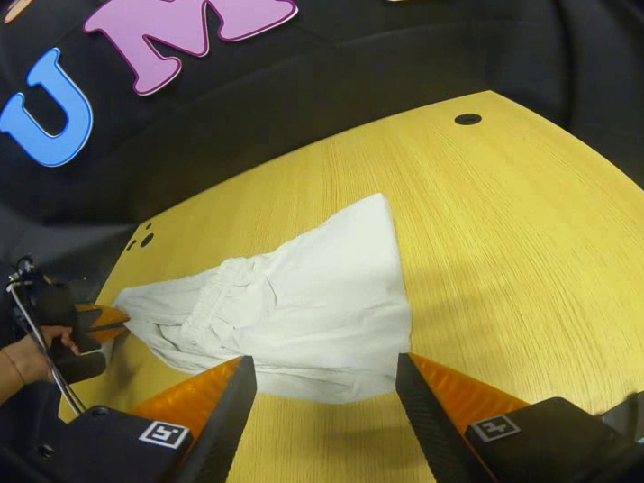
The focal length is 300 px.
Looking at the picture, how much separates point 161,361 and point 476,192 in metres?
0.533

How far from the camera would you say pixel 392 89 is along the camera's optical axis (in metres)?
0.536

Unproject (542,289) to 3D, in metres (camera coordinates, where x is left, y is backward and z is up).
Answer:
(-0.213, -0.216, -0.053)

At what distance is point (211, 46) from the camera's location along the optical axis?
0.403m

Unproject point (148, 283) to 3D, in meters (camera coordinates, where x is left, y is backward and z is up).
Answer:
(0.396, -0.571, -0.110)

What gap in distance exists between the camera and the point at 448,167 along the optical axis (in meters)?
0.405

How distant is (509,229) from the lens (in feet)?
0.922

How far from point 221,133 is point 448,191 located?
0.499 meters

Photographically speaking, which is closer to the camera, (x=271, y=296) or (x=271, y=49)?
(x=271, y=296)

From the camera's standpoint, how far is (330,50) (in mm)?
446

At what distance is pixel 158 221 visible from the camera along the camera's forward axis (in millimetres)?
793

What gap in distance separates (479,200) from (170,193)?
0.738 m

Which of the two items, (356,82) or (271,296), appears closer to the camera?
(271,296)

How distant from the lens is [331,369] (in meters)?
0.257

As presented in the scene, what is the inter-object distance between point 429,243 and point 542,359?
19.8 cm

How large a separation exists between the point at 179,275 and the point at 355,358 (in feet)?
1.385

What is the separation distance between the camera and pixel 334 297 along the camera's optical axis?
1.031ft

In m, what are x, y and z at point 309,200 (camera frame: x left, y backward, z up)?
(0.022, -0.505, 0.082)

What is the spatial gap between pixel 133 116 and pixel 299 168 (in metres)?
0.414

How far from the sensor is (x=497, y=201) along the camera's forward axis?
0.315 metres

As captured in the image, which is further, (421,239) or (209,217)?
(209,217)

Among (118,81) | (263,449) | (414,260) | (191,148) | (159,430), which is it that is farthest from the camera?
(191,148)

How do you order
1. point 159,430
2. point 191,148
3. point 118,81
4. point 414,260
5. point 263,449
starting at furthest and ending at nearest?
point 191,148 > point 118,81 > point 414,260 > point 263,449 > point 159,430
